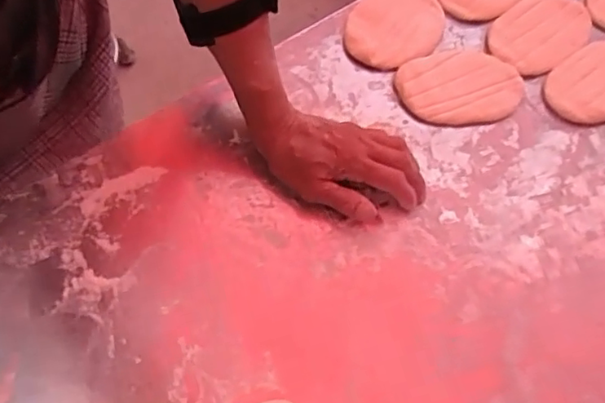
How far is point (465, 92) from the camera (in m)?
0.584
